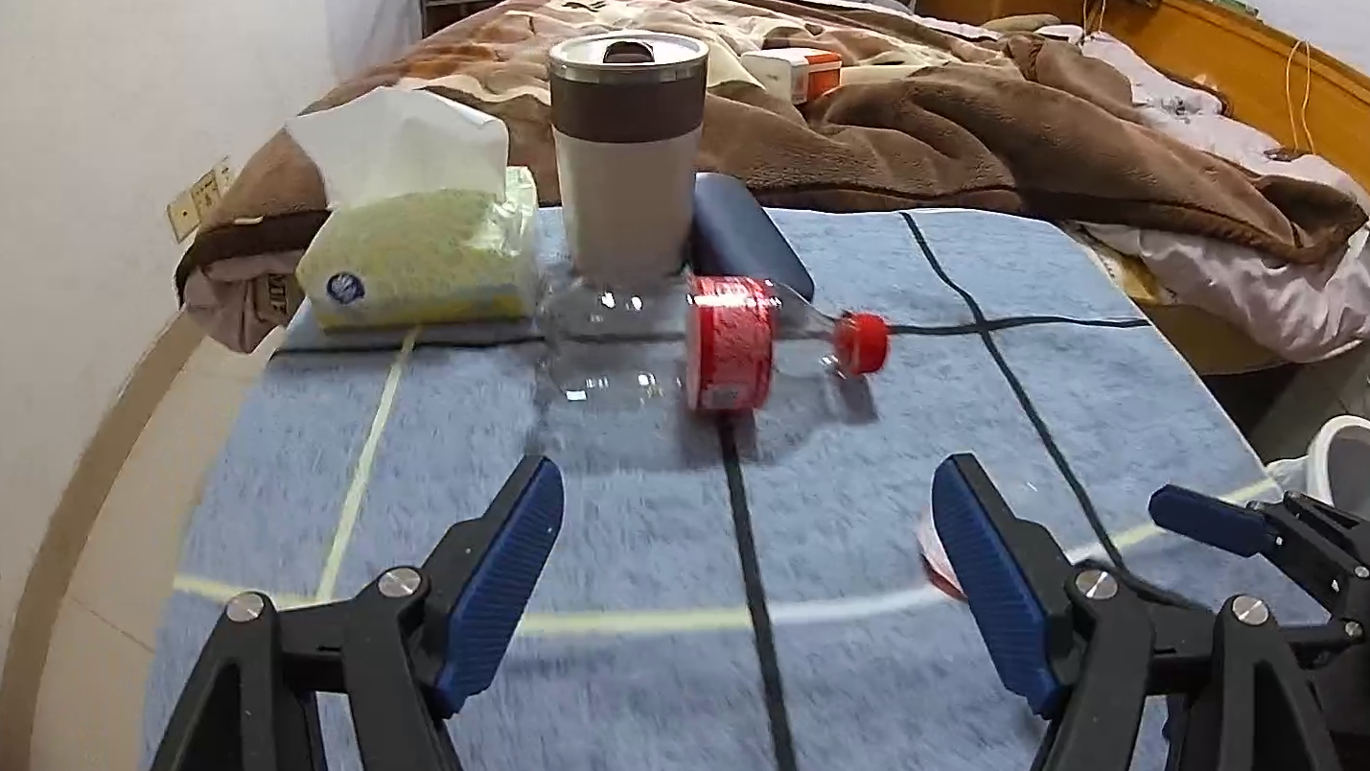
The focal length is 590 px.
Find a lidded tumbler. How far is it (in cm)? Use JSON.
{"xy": [626, 155], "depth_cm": 28.9}
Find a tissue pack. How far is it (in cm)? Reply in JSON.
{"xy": [417, 251], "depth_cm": 27.2}
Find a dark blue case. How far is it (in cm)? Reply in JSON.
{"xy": [748, 232], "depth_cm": 35.7}
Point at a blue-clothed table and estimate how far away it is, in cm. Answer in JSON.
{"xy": [599, 721], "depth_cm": 15.2}
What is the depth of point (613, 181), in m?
0.297
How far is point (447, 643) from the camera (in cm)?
6.4
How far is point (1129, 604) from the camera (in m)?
0.065
